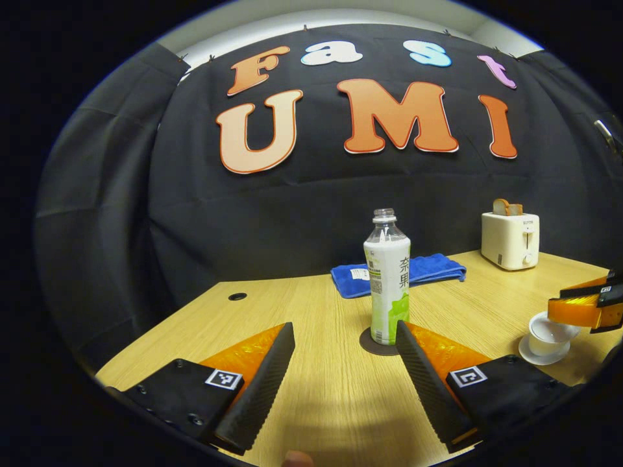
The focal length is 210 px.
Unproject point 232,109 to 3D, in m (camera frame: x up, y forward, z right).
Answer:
(0.493, 0.573, -0.300)

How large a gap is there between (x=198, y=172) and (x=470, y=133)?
92.1 cm

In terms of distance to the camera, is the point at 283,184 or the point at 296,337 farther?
the point at 283,184

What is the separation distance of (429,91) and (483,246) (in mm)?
630

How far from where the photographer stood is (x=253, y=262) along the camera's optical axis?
0.667 metres

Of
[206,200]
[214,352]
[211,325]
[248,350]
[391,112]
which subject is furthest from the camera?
[206,200]

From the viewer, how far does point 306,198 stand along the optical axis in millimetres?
600

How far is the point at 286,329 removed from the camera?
5.29 inches

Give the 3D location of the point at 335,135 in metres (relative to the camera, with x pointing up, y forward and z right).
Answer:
(0.330, 0.547, 0.062)

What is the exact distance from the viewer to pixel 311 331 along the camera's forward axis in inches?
13.55

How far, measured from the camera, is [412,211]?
56.5cm

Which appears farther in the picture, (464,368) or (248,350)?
(248,350)

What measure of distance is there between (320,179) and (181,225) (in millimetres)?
518

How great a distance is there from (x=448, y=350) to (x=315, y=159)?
592 millimetres

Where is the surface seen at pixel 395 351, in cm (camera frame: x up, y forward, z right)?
(-19.4, 23.6, 11.4)

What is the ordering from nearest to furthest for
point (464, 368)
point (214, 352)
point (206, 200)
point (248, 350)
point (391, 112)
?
point (464, 368) → point (248, 350) → point (214, 352) → point (391, 112) → point (206, 200)

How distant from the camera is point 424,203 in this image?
554 millimetres

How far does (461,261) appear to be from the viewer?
1.699 feet

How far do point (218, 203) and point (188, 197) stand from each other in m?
0.130

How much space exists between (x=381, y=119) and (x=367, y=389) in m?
0.708

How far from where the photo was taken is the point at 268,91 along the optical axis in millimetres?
549

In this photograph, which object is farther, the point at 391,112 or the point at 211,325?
the point at 391,112

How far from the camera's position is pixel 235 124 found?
1.905 feet
